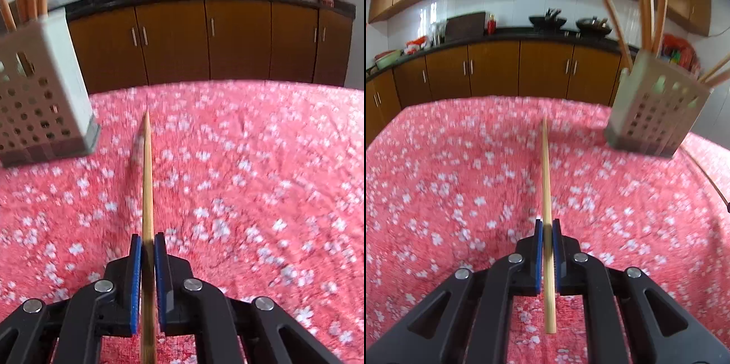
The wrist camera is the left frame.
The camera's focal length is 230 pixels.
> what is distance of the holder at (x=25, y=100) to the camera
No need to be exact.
16 cm
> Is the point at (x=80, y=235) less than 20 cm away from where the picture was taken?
Yes
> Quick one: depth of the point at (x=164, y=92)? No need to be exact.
31 cm
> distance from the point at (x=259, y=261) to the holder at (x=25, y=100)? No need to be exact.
23 cm
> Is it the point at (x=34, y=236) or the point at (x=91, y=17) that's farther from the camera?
The point at (x=91, y=17)
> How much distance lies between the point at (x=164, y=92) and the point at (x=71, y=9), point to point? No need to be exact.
165 cm
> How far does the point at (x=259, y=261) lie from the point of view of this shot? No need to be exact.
14 cm
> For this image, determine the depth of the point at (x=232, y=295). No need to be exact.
12 cm
